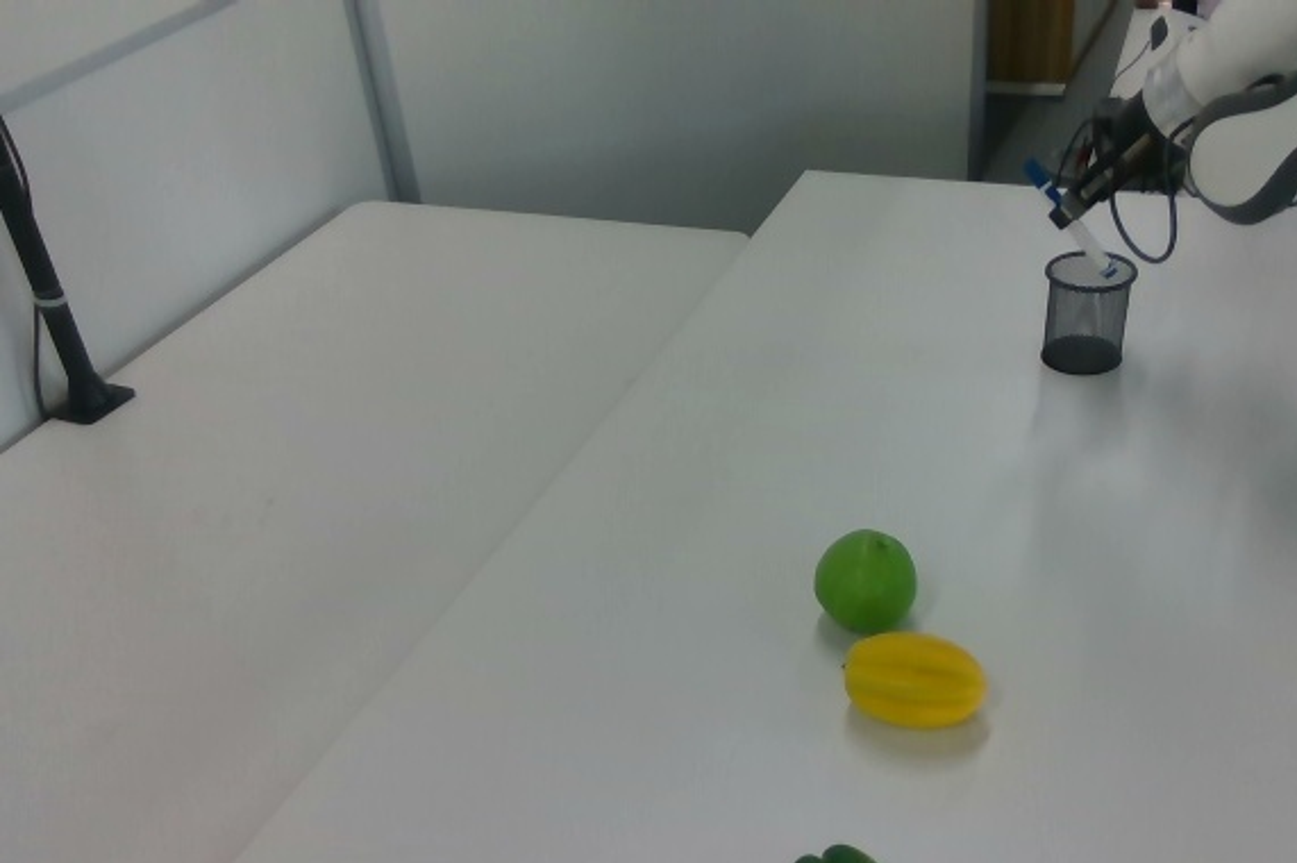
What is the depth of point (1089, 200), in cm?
128.0
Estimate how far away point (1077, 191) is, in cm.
128.2
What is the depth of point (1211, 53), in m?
1.137
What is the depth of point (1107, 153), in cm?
129.1
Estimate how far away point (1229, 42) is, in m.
1.117
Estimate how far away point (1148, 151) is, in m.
1.236
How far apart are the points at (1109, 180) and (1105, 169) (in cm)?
1.2
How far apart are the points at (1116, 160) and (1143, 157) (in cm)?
2.8
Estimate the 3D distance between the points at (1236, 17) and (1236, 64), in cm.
3.6
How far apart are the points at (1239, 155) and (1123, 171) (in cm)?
21.5
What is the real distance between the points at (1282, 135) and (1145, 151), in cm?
21.3
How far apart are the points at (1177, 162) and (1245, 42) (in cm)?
15.0
